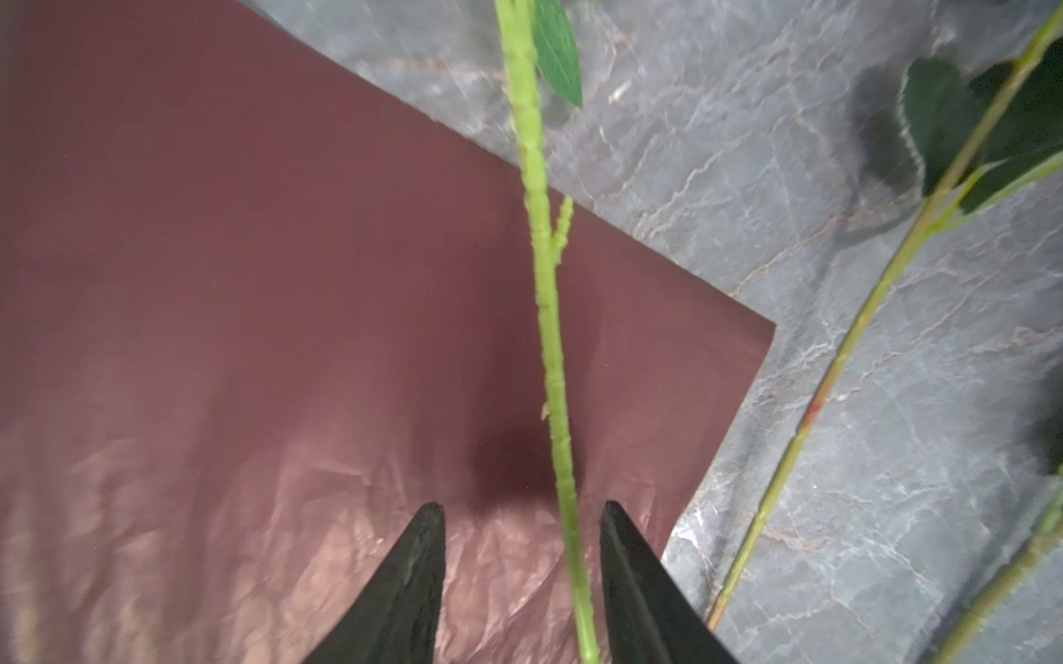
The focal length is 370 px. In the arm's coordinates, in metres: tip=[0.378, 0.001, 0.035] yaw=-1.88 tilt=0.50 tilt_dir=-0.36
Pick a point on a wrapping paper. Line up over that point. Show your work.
Wrapping paper: pixel (271, 369)
Spot straight below the gripper: (516, 492)
Error right in the picture ≈ -0.074 m
Error up in the picture ≈ 0.036 m
Picture right, in the arm's axes = (cos(yaw), sin(yaw)) = (cos(-1.88), sin(-1.88)) = (-0.304, -0.953)
Picture up, in the arm's axes = (-sin(yaw), cos(yaw)) = (0.953, -0.304)
Move = error right * picture right + error up * picture up = -0.074 * (-0.304, -0.953) + 0.036 * (0.953, -0.304) = (0.057, 0.060) m
New position = tip + move = (0.378, 0.001) + (0.057, 0.060) = (0.435, 0.061) m
Length of the move = sqrt(0.057^2 + 0.060^2) = 0.083 m
Already lined up (within 0.02 m)? 0.083 >= 0.02, so no
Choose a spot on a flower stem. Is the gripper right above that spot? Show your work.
Flower stem: pixel (788, 468)
Spot straight below the gripper: (516, 492)
Error right in the picture ≈ 0.089 m
Error up in the picture ≈ 0.004 m
Picture right, in the arm's axes = (cos(yaw), sin(yaw)) = (cos(-1.88), sin(-1.88)) = (-0.304, -0.953)
Picture up, in the arm's axes = (-sin(yaw), cos(yaw)) = (0.953, -0.304)
Move = error right * picture right + error up * picture up = 0.089 * (-0.304, -0.953) + 0.004 * (0.953, -0.304) = (-0.023, -0.086) m
New position = tip + move = (0.378, 0.001) + (-0.023, -0.086) = (0.355, -0.085) m
Length of the move = sqrt((-0.023)^2 + (-0.086)^2) = 0.089 m
Lined up (within 0.02 m)? 0.089 >= 0.02, so no
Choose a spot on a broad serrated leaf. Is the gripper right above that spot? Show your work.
Broad serrated leaf: pixel (943, 109)
Spot straight below the gripper: (516, 492)
Error right in the picture ≈ 0.124 m
Error up in the picture ≈ 0.107 m
Picture right, in the arm's axes = (cos(yaw), sin(yaw)) = (cos(-1.88), sin(-1.88)) = (-0.304, -0.953)
Picture up, in the arm's axes = (-sin(yaw), cos(yaw)) = (0.953, -0.304)
Move = error right * picture right + error up * picture up = 0.124 * (-0.304, -0.953) + 0.107 * (0.953, -0.304) = (0.064, -0.151) m
New position = tip + move = (0.378, 0.001) + (0.064, -0.151) = (0.442, -0.150) m
Length of the move = sqrt(0.064^2 + (-0.151)^2) = 0.164 m
Lined up (within 0.02 m)? 0.164 >= 0.02, so no
